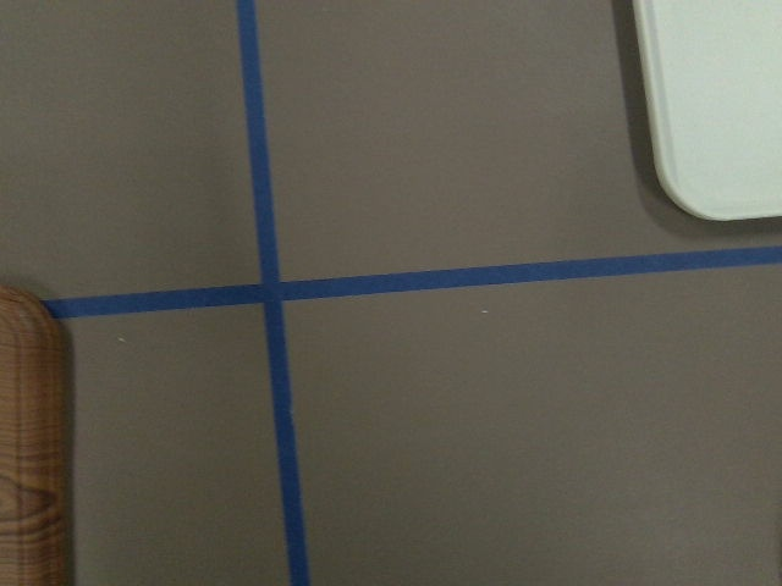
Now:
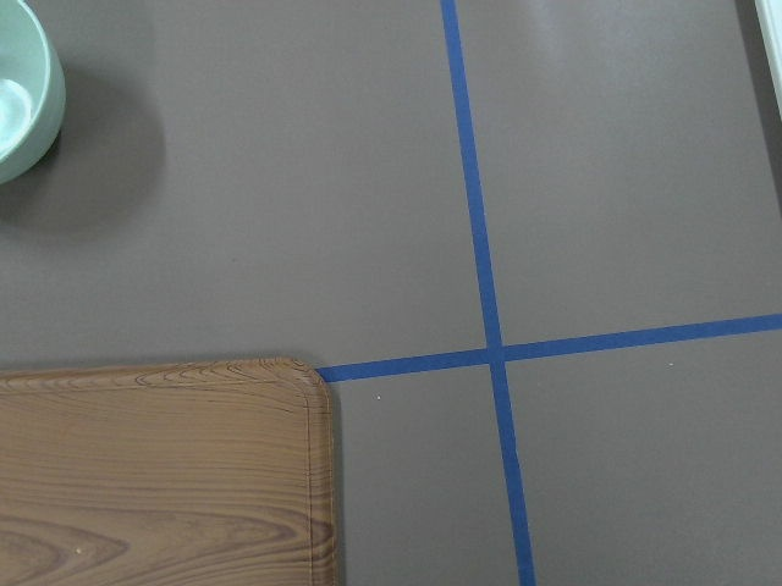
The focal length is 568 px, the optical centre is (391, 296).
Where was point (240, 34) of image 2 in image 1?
out of view
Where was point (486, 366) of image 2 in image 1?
[260, 306]
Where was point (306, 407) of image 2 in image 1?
[16, 347]
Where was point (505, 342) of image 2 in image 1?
[284, 278]
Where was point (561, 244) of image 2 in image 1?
[362, 160]
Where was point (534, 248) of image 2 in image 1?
[329, 163]
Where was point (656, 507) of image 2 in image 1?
[452, 477]
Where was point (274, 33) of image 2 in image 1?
out of view
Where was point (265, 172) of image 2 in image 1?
out of view
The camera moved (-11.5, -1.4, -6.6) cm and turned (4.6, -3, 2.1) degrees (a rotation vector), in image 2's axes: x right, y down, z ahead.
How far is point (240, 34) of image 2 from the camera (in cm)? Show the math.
Same point in image 1: out of view, so can't triangulate
Depth ~ 39.8 cm
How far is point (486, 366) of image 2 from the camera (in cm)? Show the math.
Same point in image 1: (260, 306)
Lens distortion: small
Without the rotation = (260, 306) rotated by (-4.6, 3, -2.1) degrees = (292, 356)
Shift in x = 292 - 486 = -194 px
Pixels from centre = 292 - 391 = -99 px
Depth = (focal length * move right - pixels from centre * move ahead) / shift = (568 * (-11.5) - (-99) * (-6.6)) / (-194) = (-6532 - 653.4) / (-194) = -7185.4 / (-194) = 37.0 cm
